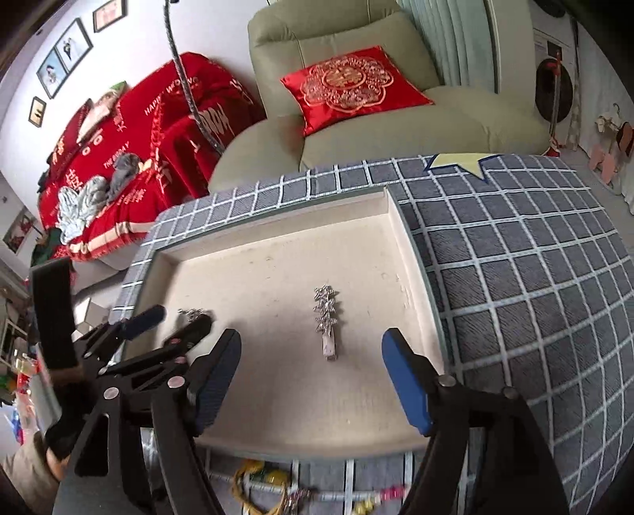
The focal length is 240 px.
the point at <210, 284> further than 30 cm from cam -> No
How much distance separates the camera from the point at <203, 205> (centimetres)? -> 36.3
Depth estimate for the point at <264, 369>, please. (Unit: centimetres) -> 17.8
